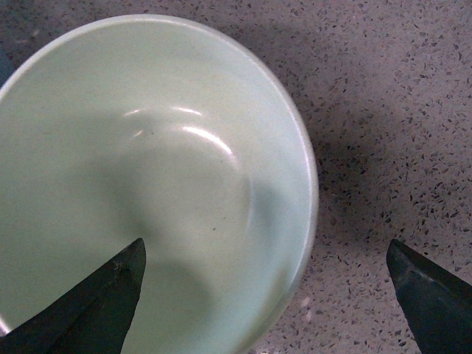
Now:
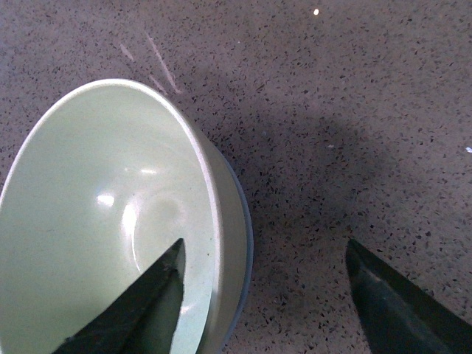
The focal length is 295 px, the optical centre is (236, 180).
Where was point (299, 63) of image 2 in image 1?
out of view
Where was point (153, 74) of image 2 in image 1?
out of view
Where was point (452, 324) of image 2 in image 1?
on the gripper
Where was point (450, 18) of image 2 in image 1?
out of view
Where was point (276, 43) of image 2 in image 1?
out of view
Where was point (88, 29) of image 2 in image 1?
out of view
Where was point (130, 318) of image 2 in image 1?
on the gripper
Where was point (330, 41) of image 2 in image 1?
out of view
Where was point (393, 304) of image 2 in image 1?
on the gripper
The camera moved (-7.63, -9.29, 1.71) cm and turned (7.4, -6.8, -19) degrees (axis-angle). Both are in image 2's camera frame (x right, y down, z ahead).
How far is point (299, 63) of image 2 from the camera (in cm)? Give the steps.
Same point in image 1: out of view, so can't triangulate
Estimated depth ≈ 19.9 cm
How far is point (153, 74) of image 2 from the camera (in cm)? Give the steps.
Same point in image 1: out of view, so can't triangulate
Estimated depth ≈ 22.0 cm
